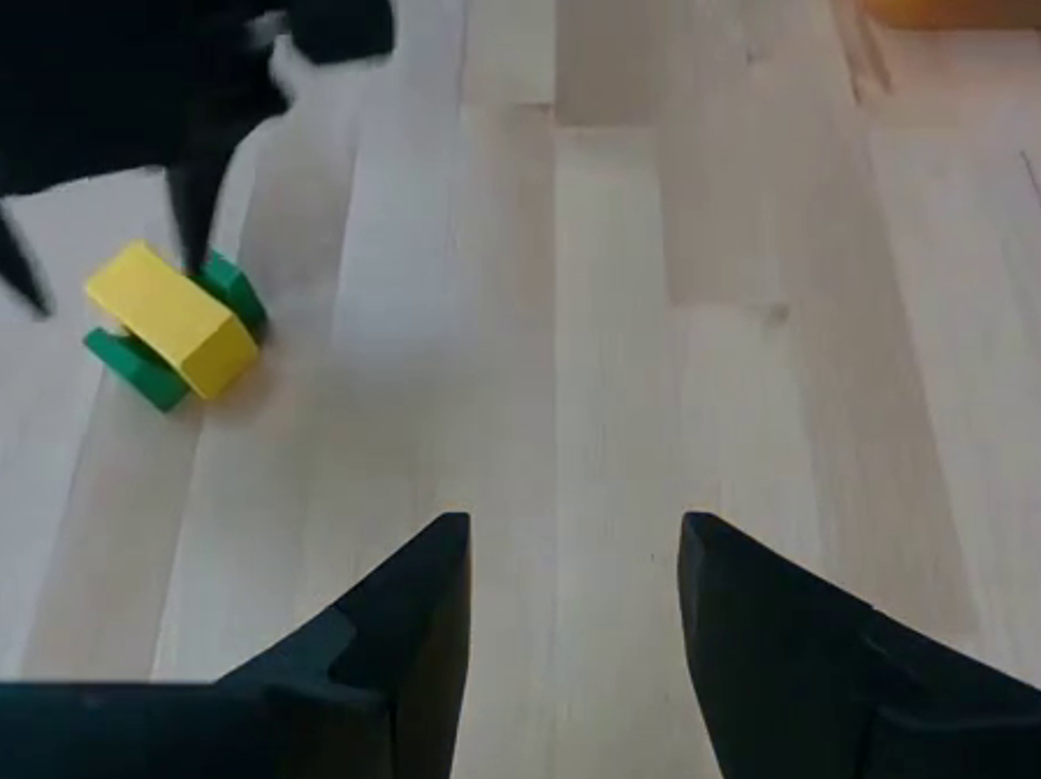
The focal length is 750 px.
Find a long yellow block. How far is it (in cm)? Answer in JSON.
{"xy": [161, 307], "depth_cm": 28.7}
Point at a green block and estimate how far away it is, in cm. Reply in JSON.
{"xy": [124, 353], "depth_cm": 27.9}
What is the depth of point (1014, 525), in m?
0.263
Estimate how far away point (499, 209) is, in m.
0.335
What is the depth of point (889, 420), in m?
0.282
